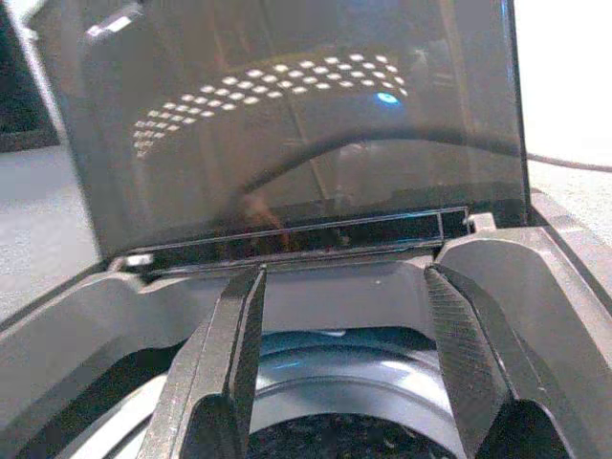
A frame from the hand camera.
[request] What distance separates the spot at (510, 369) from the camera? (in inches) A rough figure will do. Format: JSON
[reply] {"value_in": 3}
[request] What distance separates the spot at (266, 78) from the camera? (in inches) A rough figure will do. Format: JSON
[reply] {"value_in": 13}
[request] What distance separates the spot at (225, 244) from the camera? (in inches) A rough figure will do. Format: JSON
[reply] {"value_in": 14}
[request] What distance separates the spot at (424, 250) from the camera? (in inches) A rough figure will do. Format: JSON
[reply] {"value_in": 11}
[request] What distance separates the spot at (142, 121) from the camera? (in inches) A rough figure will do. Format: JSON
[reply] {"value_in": 15}
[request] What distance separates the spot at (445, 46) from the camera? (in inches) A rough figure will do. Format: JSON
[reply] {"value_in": 11}
